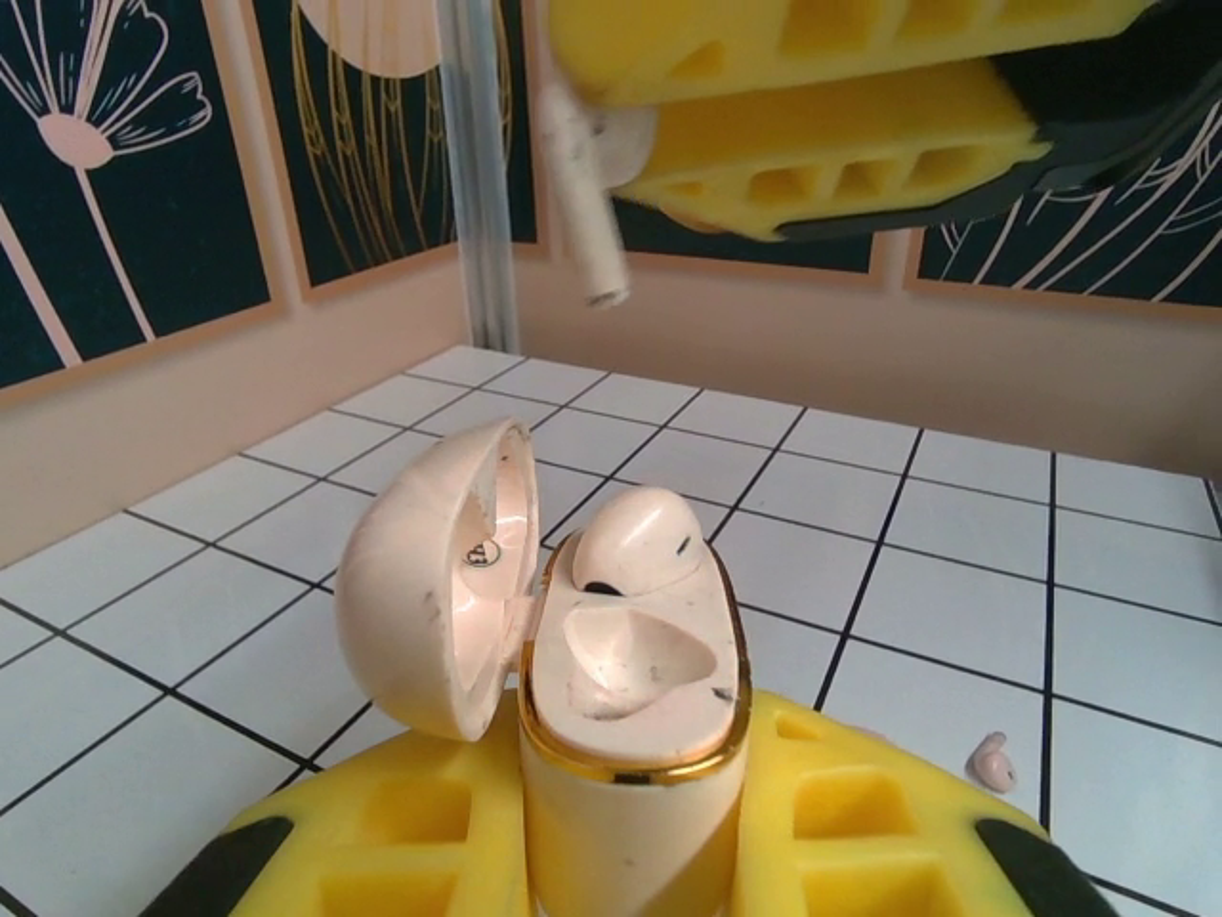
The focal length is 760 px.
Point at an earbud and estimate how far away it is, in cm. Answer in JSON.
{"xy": [642, 543], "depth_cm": 8.9}
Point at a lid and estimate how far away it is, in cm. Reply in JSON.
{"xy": [440, 562], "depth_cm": 6.4}
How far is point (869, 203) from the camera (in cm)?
11.6
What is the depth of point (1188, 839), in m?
0.303
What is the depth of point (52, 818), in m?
0.323
